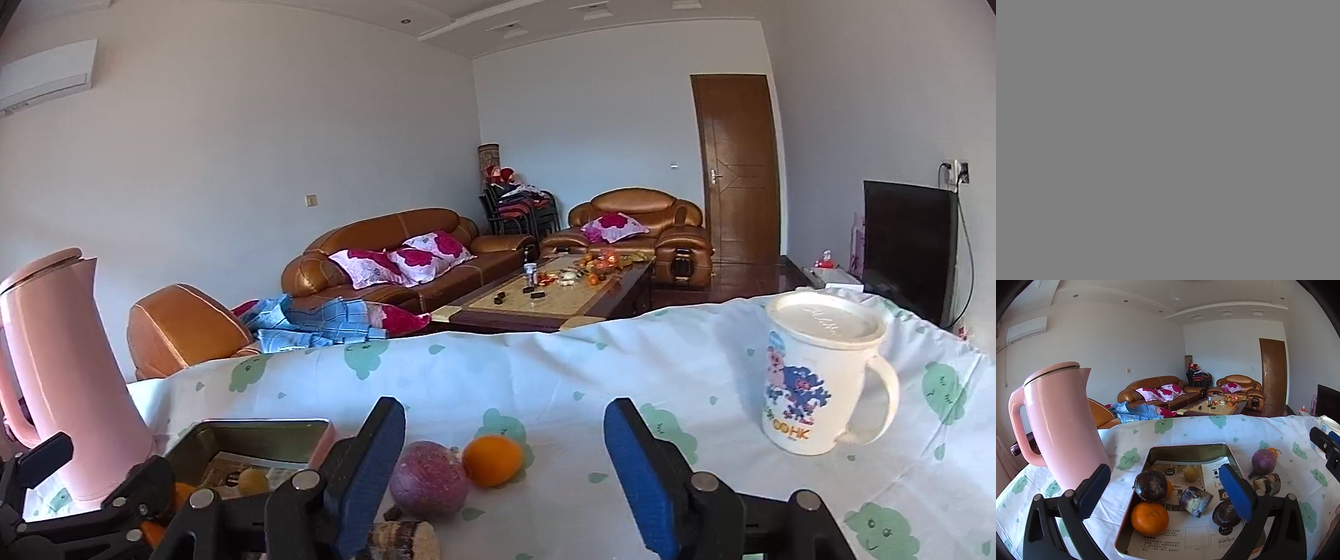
Let me know the depth of the pink kettle located at (1058, 426). Tell me briefly.

The pink kettle located at (1058, 426) is at a depth of 156 millimeters.

Let me know the depth of the purple passion fruit located at (1263, 462). Tell me briefly.

The purple passion fruit located at (1263, 462) is at a depth of 173 millimeters.

Let me know the depth of the small orange located at (1273, 451). Tell me briefly.

The small orange located at (1273, 451) is at a depth of 180 millimeters.

Let me know the depth of the dark round fruit located at (1151, 486). Tell me briefly.

The dark round fruit located at (1151, 486) is at a depth of 146 millimeters.

Let me know the depth of pixel (1239, 348). Tell me briefly.

Pixel (1239, 348) is at a depth of 3041 millimeters.

